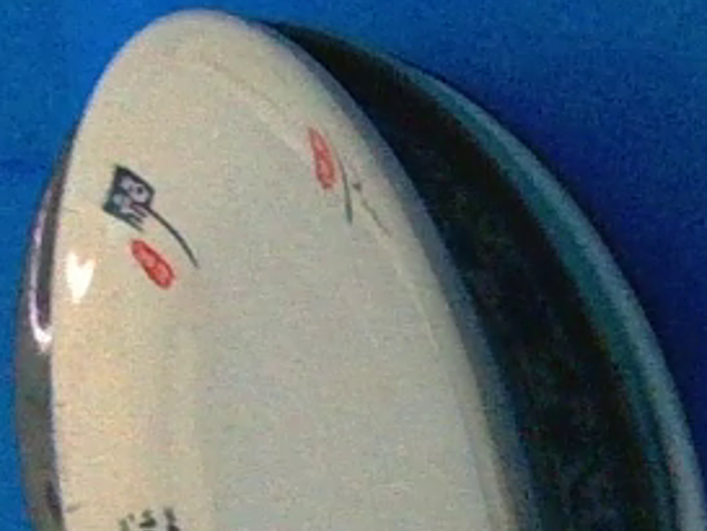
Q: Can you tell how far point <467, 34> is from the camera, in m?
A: ~0.168 meters
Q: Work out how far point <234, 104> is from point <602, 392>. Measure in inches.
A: ~2.3 inches
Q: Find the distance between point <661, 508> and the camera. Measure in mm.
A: ~110 millimeters
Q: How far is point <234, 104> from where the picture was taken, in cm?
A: ~13.2 centimeters
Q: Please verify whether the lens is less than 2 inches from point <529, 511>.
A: no
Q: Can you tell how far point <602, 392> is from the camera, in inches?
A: ~4.3 inches
